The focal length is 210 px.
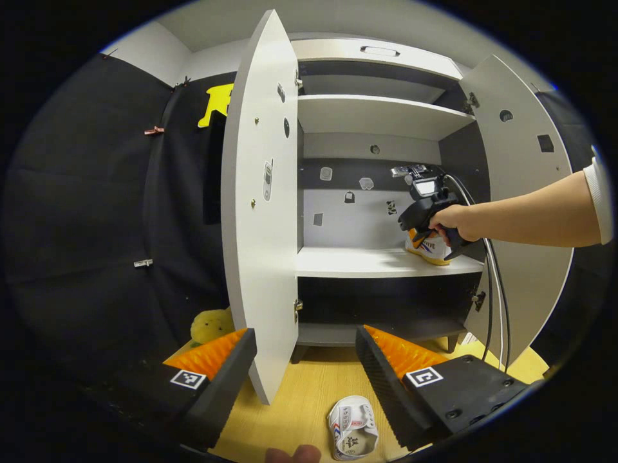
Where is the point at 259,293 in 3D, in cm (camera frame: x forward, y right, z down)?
(21.4, -5.5, 7.8)

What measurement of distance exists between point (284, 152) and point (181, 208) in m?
0.708

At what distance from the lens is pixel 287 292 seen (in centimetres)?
34.0

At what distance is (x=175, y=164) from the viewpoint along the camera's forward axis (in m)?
0.750

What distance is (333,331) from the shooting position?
1.469 ft

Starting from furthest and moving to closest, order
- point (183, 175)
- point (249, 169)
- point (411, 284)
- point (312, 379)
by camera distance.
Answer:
point (183, 175), point (411, 284), point (312, 379), point (249, 169)

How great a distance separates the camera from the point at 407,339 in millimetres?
384

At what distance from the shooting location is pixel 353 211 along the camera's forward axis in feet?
2.135

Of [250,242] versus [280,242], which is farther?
[280,242]

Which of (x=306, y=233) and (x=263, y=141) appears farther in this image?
(x=306, y=233)

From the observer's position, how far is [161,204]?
2.457 ft

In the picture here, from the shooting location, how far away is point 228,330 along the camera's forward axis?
48.2 centimetres

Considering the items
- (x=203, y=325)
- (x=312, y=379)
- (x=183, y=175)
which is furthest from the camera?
(x=183, y=175)

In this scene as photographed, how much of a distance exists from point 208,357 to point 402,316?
1.784 feet

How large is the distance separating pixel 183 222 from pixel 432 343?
1.091 m

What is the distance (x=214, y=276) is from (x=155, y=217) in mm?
415

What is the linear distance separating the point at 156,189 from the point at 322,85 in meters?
0.829

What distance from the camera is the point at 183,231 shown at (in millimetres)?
787

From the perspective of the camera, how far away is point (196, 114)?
0.737 metres

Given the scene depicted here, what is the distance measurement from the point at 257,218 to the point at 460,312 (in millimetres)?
584

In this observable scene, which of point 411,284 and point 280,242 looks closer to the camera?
point 280,242

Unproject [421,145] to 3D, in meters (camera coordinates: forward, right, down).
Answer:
(0.585, 0.396, -0.344)

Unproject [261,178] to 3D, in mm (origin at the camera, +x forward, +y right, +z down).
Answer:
(212, -51, -66)
